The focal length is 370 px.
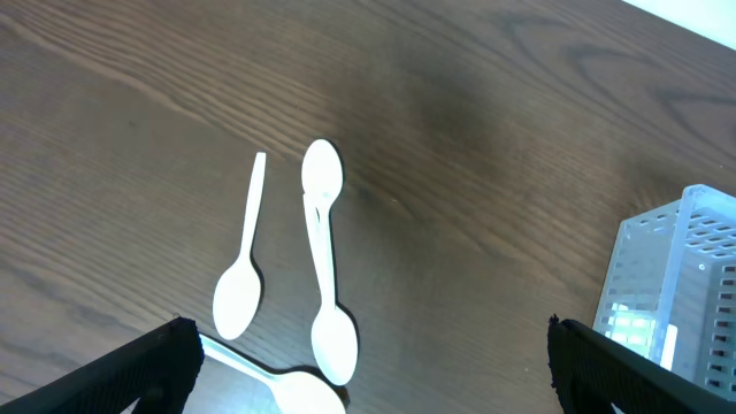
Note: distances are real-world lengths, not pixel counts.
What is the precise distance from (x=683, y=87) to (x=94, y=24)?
0.64 metres

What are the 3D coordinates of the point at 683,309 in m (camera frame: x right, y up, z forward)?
(0.300, -0.098, 0.355)

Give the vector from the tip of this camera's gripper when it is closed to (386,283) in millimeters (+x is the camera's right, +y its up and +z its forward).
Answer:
(16, -35, 246)

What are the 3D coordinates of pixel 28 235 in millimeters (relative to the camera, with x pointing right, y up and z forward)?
(-302, -24, 326)

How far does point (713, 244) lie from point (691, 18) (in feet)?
0.86

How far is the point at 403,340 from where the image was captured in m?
0.33

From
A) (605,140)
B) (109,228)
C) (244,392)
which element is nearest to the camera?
(244,392)

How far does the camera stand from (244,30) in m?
0.39

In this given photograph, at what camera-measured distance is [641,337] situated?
290mm

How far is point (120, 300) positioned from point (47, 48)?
26.5 centimetres

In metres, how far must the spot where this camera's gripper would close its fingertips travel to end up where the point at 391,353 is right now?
0.25

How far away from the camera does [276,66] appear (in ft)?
1.26

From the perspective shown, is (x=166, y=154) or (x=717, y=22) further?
(x=717, y=22)

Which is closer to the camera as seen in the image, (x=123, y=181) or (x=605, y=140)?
(x=123, y=181)

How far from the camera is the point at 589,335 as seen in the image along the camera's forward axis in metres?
0.08

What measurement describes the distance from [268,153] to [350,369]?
211mm

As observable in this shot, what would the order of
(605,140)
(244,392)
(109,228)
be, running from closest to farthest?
(244,392) < (109,228) < (605,140)

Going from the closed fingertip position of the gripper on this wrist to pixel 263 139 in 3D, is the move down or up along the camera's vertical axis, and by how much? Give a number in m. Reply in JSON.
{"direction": "up", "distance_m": 0.100}

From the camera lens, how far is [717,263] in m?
0.36

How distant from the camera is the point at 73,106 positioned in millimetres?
356

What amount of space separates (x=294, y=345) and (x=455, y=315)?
14.6 centimetres

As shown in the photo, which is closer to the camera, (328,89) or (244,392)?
(244,392)

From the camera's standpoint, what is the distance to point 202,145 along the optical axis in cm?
35.7

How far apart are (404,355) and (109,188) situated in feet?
1.01

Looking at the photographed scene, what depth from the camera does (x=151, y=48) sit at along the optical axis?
377 mm

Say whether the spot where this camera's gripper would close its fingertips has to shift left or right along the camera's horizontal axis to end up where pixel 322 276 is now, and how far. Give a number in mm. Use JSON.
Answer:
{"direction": "left", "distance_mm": 42}

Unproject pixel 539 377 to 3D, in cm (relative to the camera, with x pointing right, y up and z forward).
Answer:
(15.2, -15.2, 33.2)
